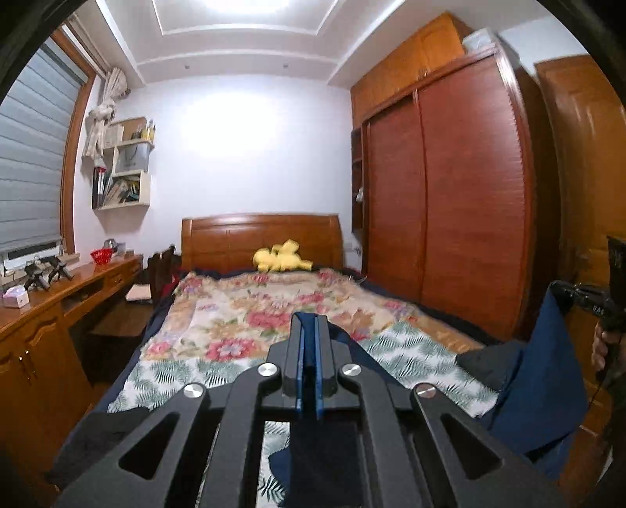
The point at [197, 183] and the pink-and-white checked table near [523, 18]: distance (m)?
I can't tell, because I don't see any pink-and-white checked table.
